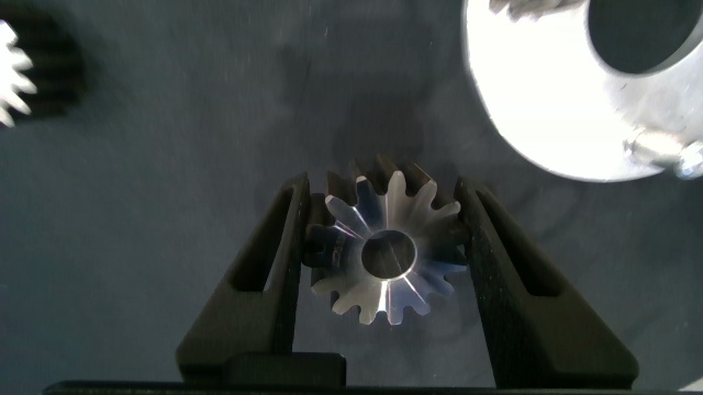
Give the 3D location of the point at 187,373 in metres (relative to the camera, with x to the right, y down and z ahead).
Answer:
(-0.030, 0.032, 0.064)

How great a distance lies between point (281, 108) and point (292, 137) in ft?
0.042

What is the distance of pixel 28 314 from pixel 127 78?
0.135 meters

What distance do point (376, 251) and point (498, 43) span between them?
0.093m

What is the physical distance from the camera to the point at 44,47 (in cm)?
12.7

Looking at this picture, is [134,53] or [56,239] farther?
[56,239]

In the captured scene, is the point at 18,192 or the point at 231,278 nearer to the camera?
the point at 231,278

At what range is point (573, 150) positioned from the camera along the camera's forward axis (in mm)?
151

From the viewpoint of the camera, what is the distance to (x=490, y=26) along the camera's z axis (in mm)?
132

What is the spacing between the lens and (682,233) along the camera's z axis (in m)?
0.175

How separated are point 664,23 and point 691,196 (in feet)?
0.274

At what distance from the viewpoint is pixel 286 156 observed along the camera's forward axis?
153 mm

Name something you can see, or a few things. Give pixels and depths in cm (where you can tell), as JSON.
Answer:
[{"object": "larger gear", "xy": [383, 255], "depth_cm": 10.7}, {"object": "smaller gear", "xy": [11, 71]}]

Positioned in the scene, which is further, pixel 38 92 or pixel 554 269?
pixel 38 92

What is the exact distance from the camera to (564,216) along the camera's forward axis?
16.9 centimetres

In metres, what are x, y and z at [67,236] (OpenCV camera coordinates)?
(-0.131, 0.018, 0.163)

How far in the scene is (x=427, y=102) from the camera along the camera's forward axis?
14.7cm

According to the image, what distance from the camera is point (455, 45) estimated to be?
140 millimetres
